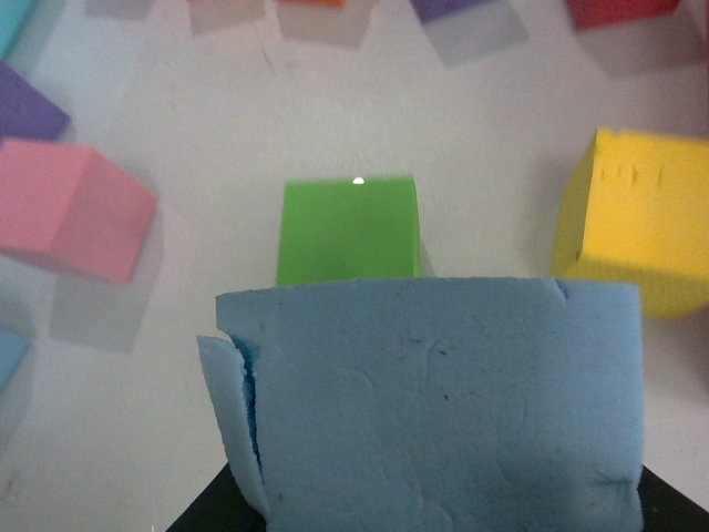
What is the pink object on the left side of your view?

It is a pink block shaped like a cube.

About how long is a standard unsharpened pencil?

About 19 centimetres

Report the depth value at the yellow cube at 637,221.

About 17.7 cm

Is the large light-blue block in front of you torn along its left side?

Yes, the light-blue block has a tear along its left side.

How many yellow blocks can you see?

You can see one yellow block.

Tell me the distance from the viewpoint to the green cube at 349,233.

About 19.7 cm

